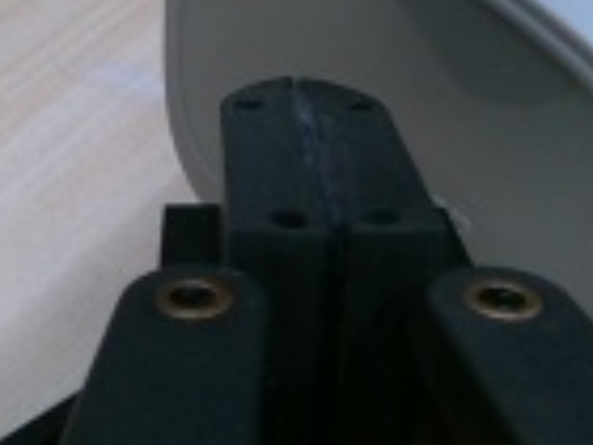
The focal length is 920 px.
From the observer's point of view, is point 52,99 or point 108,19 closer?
point 52,99

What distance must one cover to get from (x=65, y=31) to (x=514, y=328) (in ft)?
0.847

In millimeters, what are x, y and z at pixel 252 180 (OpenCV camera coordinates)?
(-5, -4, 95)

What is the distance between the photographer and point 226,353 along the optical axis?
7.1 cm

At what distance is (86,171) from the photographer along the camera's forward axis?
277 mm

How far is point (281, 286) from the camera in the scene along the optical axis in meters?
0.087

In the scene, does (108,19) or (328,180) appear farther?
(108,19)

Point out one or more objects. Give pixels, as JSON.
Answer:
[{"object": "lid", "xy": [480, 78]}]

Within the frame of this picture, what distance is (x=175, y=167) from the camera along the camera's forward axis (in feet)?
0.932

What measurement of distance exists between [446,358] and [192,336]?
0.020 metres

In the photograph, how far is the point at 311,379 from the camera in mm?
88

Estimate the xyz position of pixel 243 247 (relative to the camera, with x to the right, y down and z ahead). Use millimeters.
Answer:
(-5, 2, 86)

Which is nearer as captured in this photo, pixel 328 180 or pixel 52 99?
pixel 328 180

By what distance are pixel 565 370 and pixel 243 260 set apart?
0.031 meters

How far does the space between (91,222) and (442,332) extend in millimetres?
206

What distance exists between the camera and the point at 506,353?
7.2cm

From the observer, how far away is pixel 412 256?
86mm

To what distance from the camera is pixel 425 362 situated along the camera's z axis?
3.10 inches
